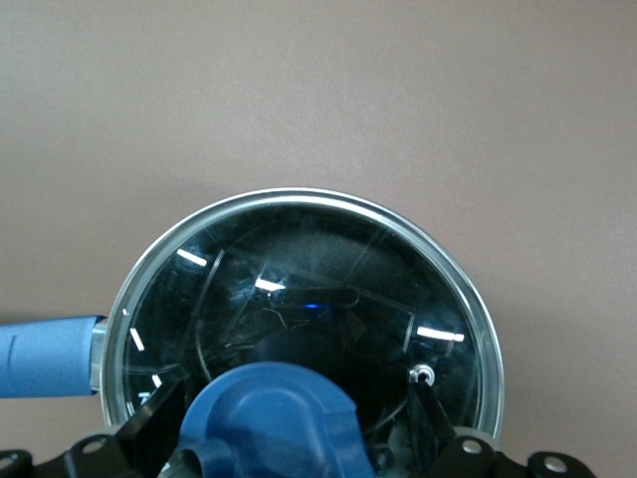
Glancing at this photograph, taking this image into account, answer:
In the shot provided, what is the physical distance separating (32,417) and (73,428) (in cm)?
3.0

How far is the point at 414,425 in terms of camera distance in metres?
0.135

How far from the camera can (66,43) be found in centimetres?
24.7

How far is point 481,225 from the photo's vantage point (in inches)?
9.41

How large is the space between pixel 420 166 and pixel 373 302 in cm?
10.5

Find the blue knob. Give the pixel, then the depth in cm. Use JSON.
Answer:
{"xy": [275, 418], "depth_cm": 12.3}

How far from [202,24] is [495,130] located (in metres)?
0.194

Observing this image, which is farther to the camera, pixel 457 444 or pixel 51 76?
pixel 51 76

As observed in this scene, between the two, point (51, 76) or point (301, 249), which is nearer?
point (301, 249)

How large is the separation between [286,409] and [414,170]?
0.167m

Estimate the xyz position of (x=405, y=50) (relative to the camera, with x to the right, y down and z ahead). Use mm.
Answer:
(51, -118, 234)

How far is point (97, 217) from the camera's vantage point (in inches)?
10.01

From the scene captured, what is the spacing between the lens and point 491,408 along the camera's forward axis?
0.546 feet

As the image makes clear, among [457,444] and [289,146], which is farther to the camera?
[289,146]

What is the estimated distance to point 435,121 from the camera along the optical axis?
0.774ft

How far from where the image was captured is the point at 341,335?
0.558 ft

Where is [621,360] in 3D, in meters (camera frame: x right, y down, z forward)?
(0.188, 0.074, 0.240)

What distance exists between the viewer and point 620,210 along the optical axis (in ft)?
0.765
